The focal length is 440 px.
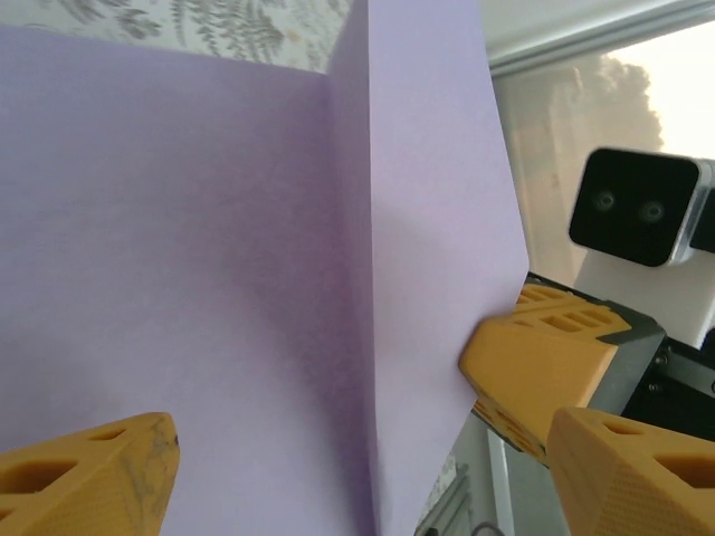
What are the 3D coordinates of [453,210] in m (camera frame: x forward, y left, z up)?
(0.109, -0.025, 0.014)

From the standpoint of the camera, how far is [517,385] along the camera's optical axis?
0.391 ft

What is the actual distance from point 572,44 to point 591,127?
5.95 inches

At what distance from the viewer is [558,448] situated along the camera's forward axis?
0.090 m

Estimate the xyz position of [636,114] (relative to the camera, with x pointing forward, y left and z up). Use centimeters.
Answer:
(76.0, -49.5, 26.9)

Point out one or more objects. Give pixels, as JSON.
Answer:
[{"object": "sheet", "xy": [223, 257]}]

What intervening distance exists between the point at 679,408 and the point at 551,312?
0.069m

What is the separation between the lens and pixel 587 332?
0.127m

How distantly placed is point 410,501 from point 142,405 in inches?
3.52

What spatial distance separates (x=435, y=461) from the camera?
13.4 centimetres

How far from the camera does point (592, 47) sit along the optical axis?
76.6 centimetres

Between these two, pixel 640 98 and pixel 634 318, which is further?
pixel 640 98

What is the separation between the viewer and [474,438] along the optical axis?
0.811m

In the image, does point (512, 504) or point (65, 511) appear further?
point (512, 504)

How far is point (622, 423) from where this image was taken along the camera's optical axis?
80mm

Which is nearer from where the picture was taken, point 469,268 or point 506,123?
point 469,268

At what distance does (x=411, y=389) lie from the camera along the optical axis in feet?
0.399

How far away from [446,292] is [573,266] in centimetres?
77.0
